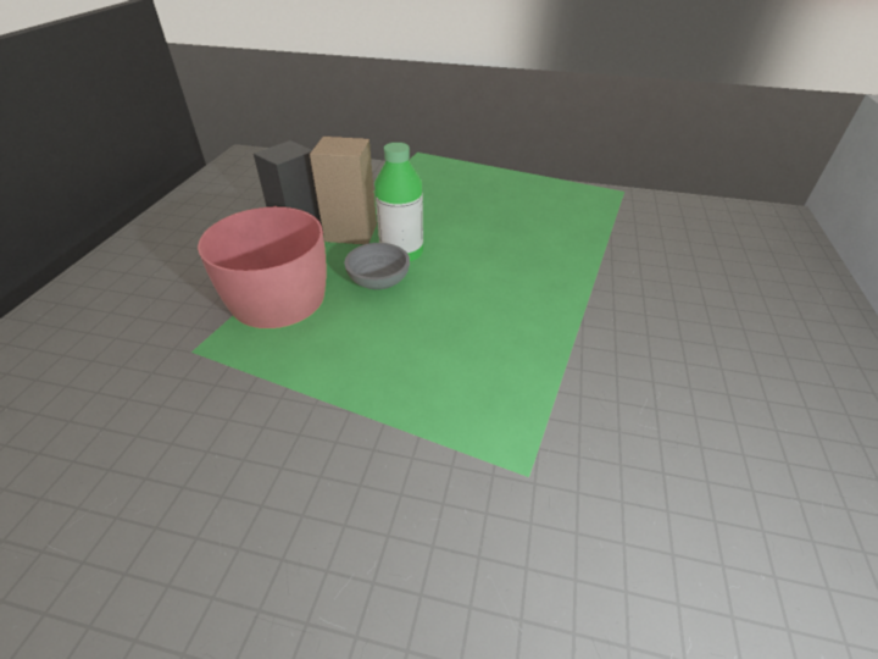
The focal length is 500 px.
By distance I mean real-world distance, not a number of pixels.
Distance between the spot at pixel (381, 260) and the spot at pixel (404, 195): 9.3 cm
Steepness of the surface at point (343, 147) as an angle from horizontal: 0°
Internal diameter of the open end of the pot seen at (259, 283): 13.1 cm
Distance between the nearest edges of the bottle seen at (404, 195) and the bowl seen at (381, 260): 0.6 cm
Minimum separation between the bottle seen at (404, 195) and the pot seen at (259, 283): 8.6 cm
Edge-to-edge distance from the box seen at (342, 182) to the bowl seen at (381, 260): 4.8 cm
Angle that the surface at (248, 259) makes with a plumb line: 10°
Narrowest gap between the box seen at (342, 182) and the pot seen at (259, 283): 6.6 cm
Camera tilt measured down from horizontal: 42°
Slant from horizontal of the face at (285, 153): 1°
